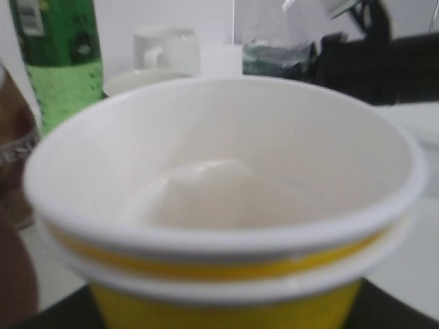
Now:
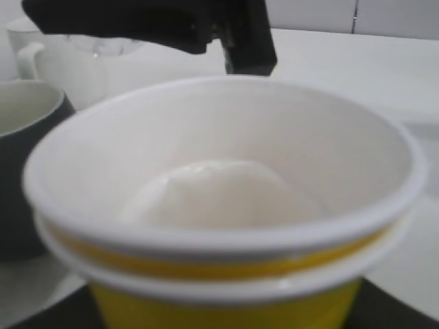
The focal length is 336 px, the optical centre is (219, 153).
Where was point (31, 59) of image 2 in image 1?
[154, 60]
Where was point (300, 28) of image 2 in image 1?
hidden
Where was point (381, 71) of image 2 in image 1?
out of view
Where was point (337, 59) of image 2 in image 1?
hidden
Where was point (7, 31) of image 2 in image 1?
[134, 36]
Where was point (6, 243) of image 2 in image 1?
hidden
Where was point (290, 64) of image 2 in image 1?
hidden
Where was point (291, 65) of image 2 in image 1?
hidden
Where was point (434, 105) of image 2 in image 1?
out of view
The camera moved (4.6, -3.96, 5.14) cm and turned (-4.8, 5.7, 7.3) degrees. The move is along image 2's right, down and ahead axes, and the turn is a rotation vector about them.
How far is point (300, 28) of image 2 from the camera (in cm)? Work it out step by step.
Match in image 1: hidden, so can't triangulate
Depth ≈ 60.7 cm
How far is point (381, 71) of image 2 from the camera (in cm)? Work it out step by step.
Match in image 1: out of view, so can't triangulate
Depth ≈ 41.4 cm
